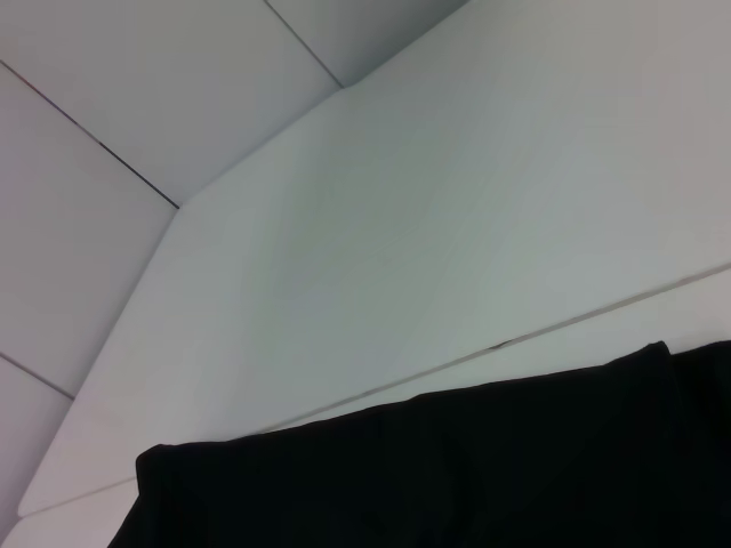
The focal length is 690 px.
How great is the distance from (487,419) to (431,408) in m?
0.049

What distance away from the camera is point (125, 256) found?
42.82 inches

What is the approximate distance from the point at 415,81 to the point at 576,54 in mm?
253

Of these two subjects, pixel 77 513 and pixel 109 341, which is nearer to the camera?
pixel 77 513

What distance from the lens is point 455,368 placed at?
0.451m

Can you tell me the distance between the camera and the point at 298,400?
0.557 meters

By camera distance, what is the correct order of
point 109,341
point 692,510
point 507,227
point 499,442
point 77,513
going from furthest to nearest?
1. point 109,341
2. point 77,513
3. point 507,227
4. point 499,442
5. point 692,510

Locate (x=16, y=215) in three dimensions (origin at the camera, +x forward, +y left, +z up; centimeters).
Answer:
(97.6, 49.6, 8.5)

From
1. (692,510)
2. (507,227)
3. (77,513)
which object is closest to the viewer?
(692,510)

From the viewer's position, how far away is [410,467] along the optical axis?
415 mm

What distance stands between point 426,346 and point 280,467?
0.142m

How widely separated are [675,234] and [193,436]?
45.3 centimetres

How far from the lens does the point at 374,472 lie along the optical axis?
1.431ft

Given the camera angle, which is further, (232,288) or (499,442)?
(232,288)

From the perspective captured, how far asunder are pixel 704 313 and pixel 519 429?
11.1 cm

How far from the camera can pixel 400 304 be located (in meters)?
0.543

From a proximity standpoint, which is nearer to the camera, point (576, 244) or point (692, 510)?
point (692, 510)

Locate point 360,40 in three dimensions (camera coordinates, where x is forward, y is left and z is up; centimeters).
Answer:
(92.1, 1.5, 31.3)

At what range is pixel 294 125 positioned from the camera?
1.027m

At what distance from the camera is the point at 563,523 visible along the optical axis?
32.1cm

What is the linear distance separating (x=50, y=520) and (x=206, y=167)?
0.575 meters

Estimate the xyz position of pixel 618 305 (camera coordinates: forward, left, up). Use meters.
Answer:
(0.390, -0.138, -0.016)

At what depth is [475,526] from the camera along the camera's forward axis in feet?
1.161
